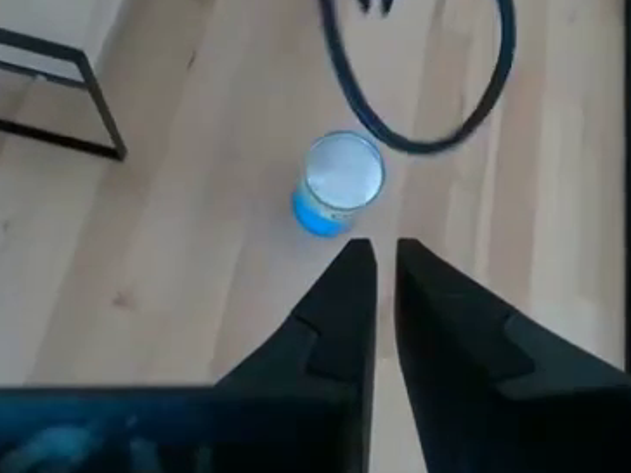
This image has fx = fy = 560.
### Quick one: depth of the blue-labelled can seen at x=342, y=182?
About 45.6 centimetres

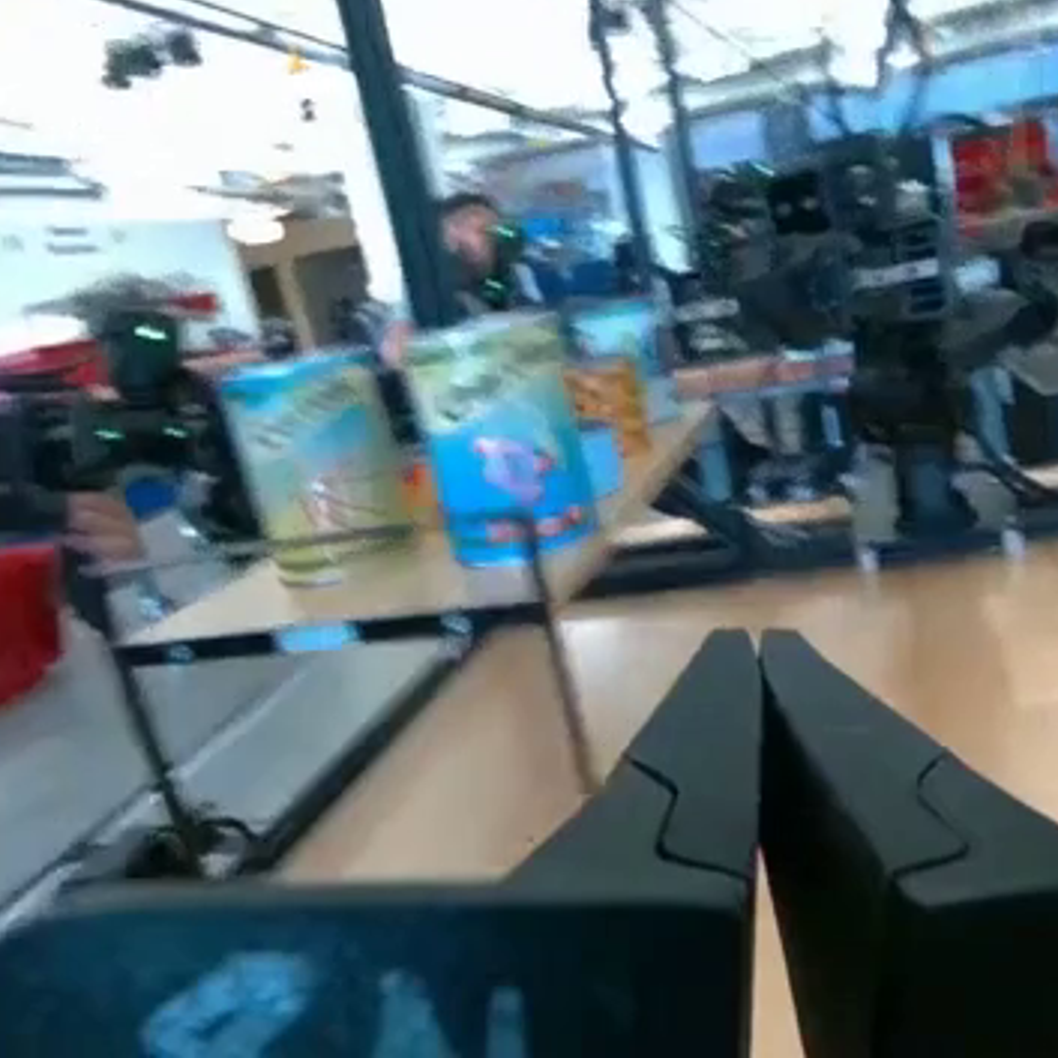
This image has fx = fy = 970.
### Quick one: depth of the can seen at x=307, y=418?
About 42.7 centimetres

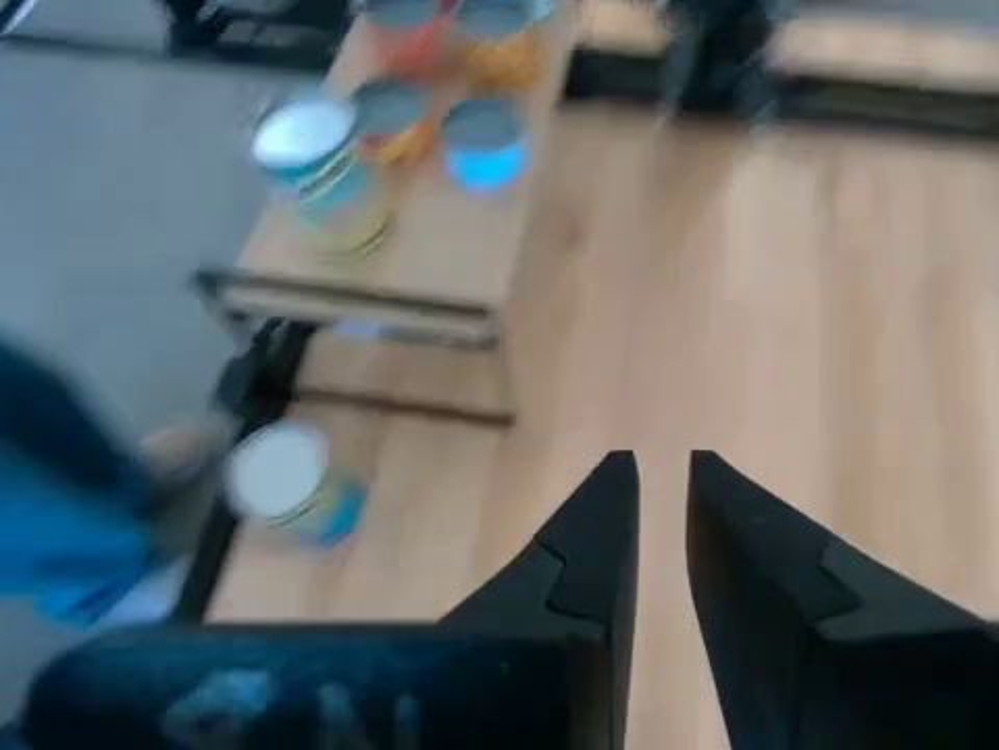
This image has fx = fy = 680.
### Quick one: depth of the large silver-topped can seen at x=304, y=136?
About 41.4 centimetres

